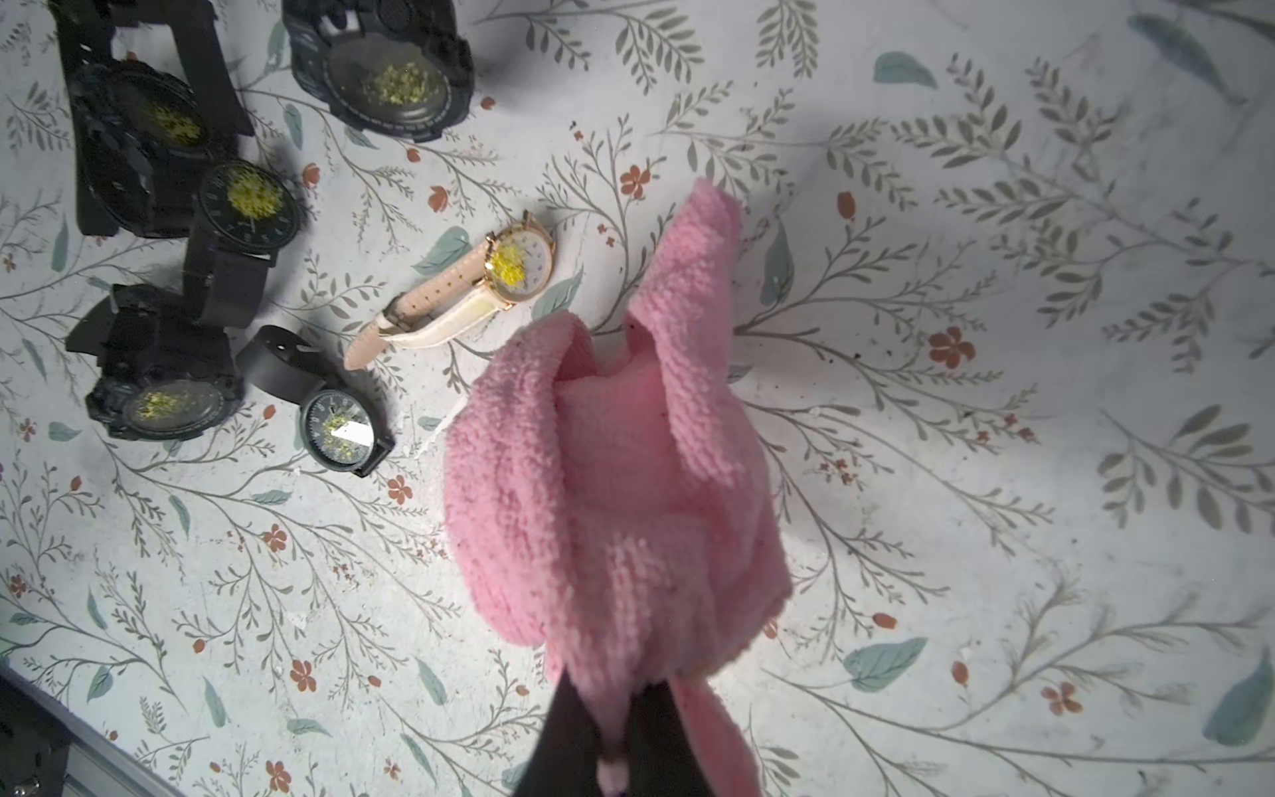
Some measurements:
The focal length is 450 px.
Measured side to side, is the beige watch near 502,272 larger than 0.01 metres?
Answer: Yep
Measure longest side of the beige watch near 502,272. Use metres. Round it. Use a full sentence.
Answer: Judging from the image, the beige watch near 502,272 is about 0.12 metres long.
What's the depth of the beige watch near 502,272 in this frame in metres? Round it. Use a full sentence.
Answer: Along the camera's viewing axis, the beige watch near 502,272 is 0.19 metres out.
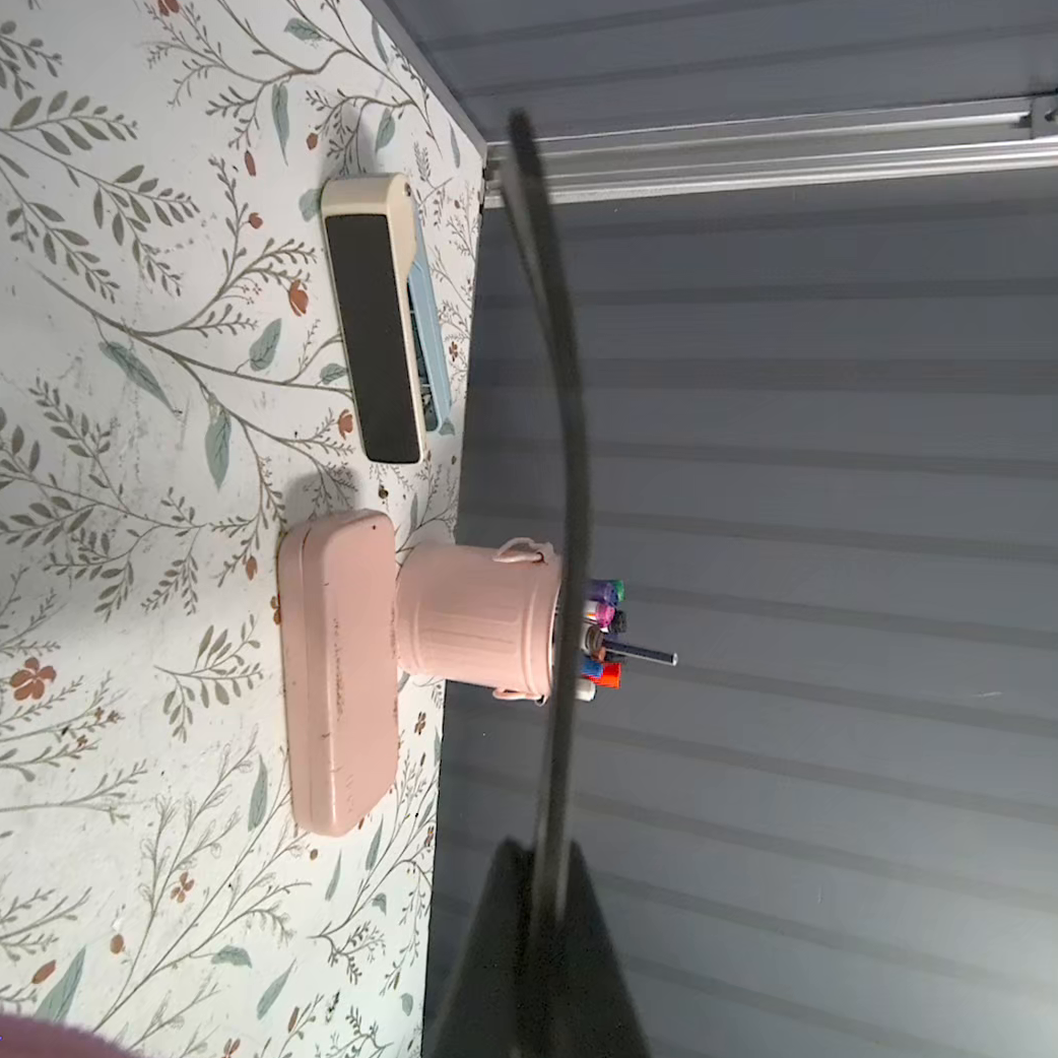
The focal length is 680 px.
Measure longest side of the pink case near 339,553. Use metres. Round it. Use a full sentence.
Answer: Judging from the image, the pink case near 339,553 is about 0.17 metres long.
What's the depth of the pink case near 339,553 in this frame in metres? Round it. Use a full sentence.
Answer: Along the camera's viewing axis, the pink case near 339,553 is 0.36 metres out.
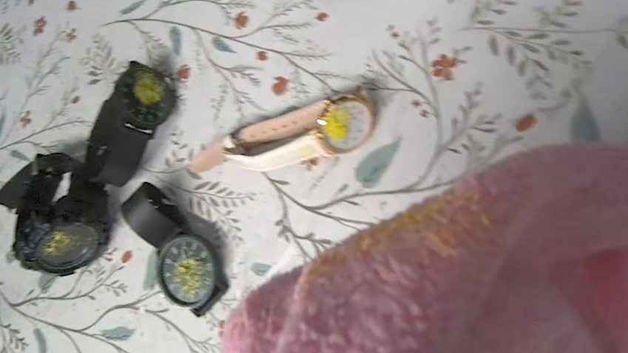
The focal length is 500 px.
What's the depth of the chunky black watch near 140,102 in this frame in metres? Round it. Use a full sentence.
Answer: Along the camera's viewing axis, the chunky black watch near 140,102 is 0.32 metres out.
